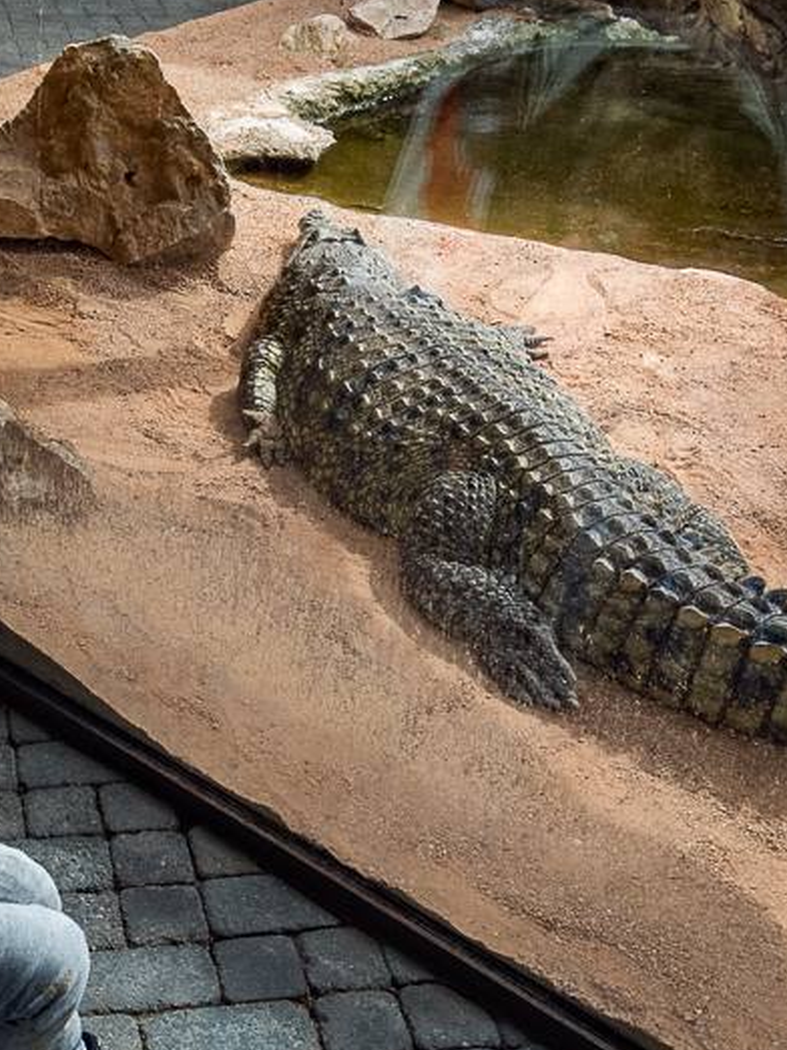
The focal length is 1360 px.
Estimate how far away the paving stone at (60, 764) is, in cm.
318.8
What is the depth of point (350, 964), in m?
2.799
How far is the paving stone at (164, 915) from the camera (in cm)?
284.8
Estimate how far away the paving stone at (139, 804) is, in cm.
309.6
